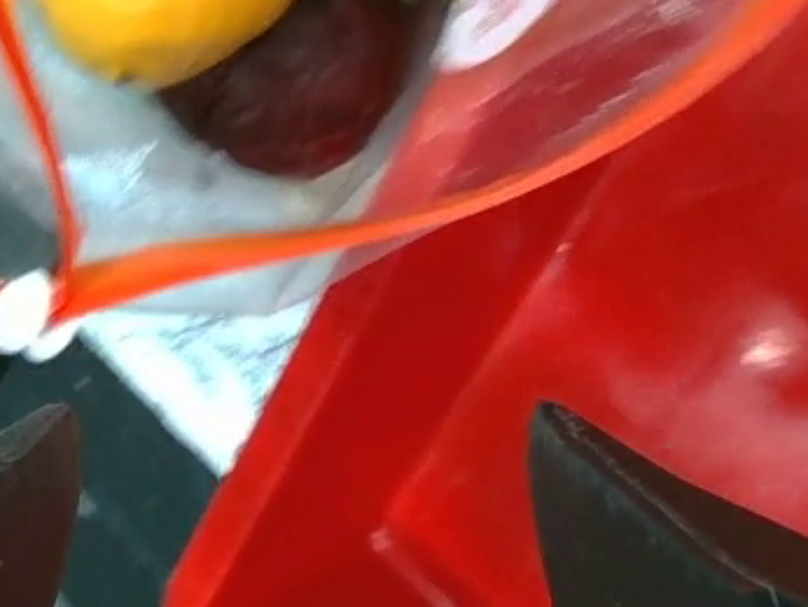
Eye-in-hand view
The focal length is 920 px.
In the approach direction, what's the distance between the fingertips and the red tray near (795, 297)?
roughly 2.2 in
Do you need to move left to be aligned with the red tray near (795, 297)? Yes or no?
no
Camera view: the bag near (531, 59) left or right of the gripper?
right
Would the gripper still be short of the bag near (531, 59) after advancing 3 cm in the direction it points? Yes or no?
yes
